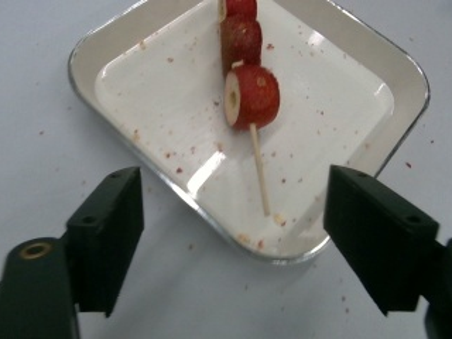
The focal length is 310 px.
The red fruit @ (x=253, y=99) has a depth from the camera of 14.0 centimeters.
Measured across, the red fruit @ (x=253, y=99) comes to 2.6 centimeters.
